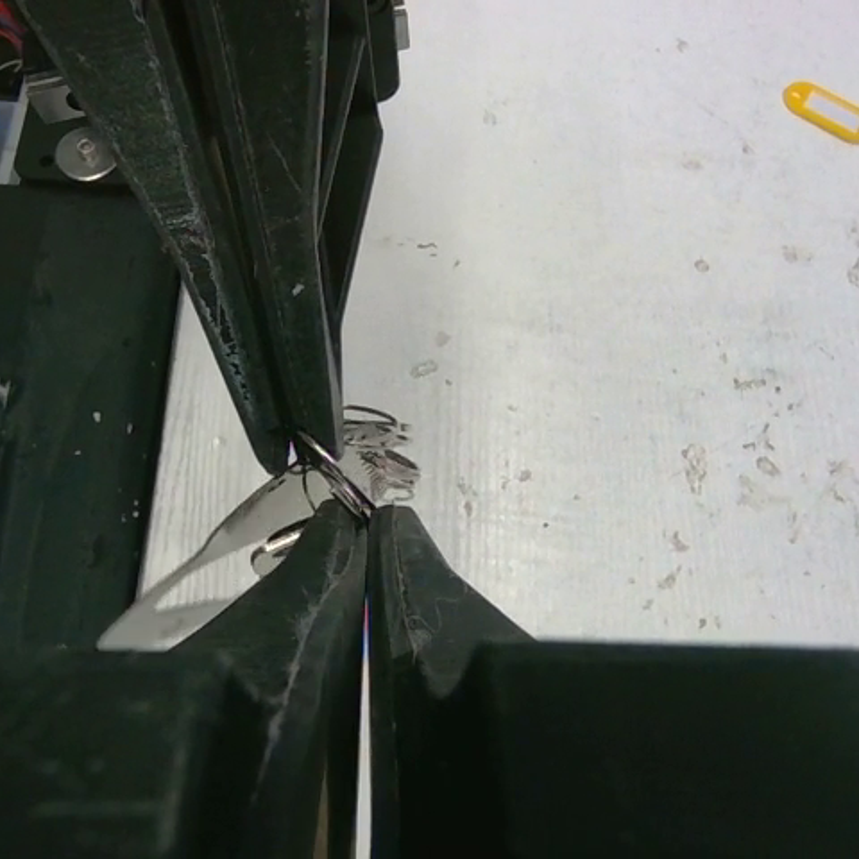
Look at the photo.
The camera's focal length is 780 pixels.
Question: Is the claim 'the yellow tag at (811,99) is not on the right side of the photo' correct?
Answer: no

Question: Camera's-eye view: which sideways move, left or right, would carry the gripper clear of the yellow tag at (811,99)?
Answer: left

